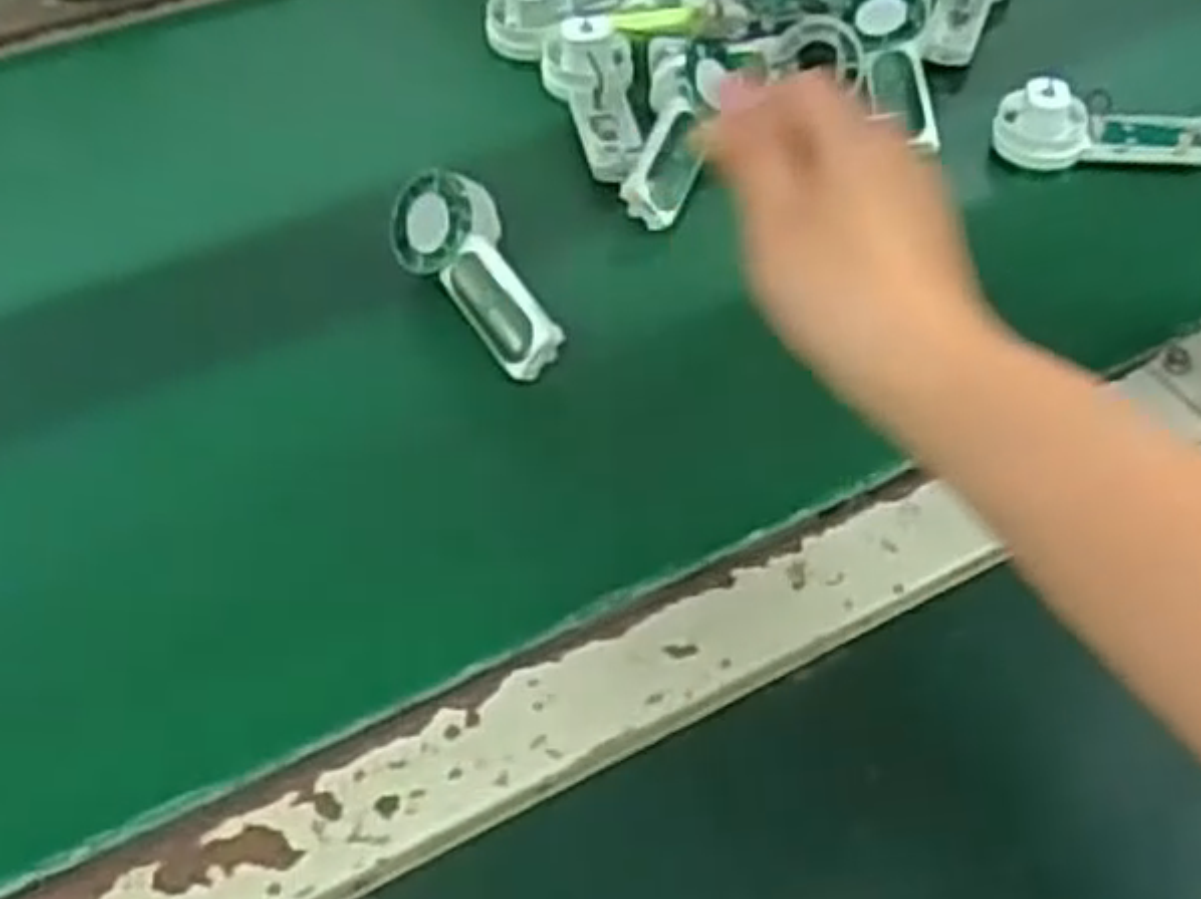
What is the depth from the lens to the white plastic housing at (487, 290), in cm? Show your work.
Edges: (405, 187), (561, 349)
Actual size across the view: about 8.3 cm
Apparent size = sqrt((561 - 405)^2 + (349 - 187)^2) = 225 px
Focal length: about 1370 px
Distance = focal length * actual size / apparent size = 1370 * 8.3 / 225 = 50.5 cm
